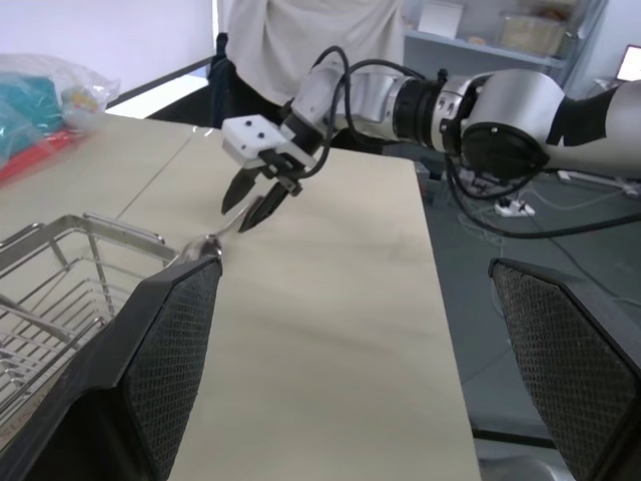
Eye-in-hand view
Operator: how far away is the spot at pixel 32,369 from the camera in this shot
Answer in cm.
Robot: 23.8 centimetres
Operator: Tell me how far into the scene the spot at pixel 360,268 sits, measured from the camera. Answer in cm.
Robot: 45.5 centimetres
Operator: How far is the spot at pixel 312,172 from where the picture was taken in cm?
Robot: 39.7 centimetres
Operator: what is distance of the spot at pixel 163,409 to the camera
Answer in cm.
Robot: 6.7 centimetres
